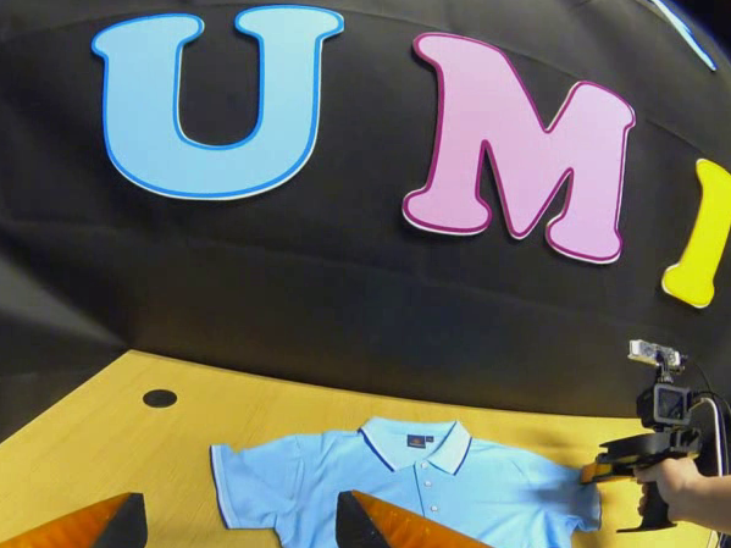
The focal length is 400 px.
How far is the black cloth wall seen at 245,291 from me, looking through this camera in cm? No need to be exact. 51
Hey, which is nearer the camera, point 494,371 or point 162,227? point 162,227
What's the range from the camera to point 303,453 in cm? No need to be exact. 44
